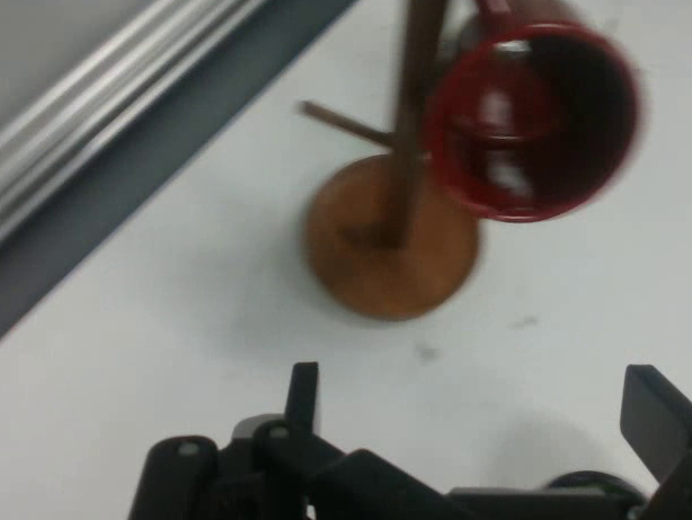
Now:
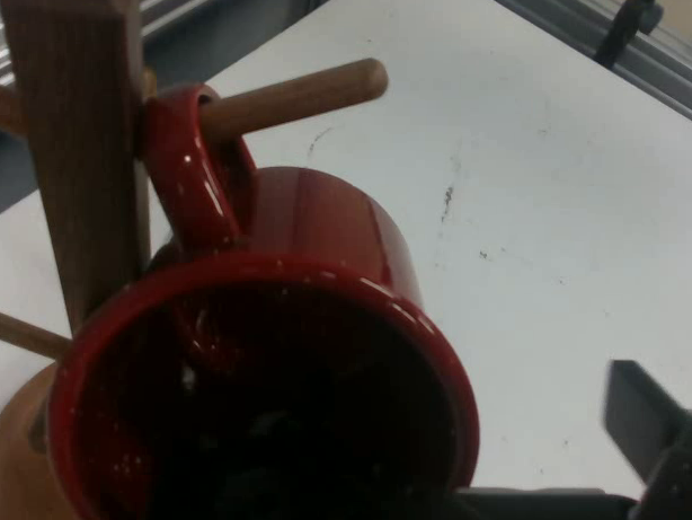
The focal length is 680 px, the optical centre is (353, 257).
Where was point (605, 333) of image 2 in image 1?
out of view
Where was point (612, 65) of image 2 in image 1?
out of view
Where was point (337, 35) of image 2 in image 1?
out of view
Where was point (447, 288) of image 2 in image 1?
hidden
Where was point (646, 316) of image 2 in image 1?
out of view
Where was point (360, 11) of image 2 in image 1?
out of view
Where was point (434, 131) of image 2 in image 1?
out of view
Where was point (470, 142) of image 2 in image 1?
out of view
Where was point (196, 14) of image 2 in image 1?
out of view
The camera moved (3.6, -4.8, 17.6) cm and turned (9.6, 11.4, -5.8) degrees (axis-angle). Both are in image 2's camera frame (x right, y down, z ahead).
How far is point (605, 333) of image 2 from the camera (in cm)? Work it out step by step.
Match in image 1: out of view, so can't triangulate
Depth ≈ 51.8 cm
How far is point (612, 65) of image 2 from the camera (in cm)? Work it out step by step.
Match in image 1: out of view, so can't triangulate
Depth ≈ 85.5 cm
